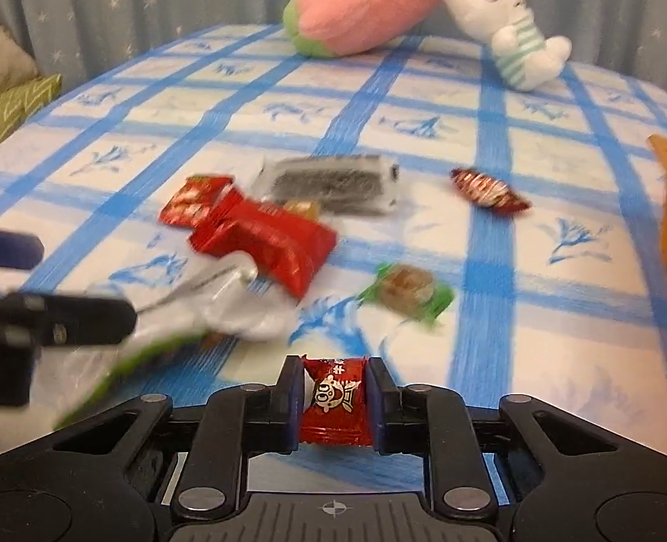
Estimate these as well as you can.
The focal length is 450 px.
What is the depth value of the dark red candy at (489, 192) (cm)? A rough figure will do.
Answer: 26
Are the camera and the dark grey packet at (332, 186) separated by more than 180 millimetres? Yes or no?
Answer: yes
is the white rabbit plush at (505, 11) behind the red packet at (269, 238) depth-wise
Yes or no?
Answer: yes
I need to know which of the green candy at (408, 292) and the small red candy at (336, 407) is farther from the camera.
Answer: green candy
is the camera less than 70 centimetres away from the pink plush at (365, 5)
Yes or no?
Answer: yes
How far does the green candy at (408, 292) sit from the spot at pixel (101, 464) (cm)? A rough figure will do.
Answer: 16
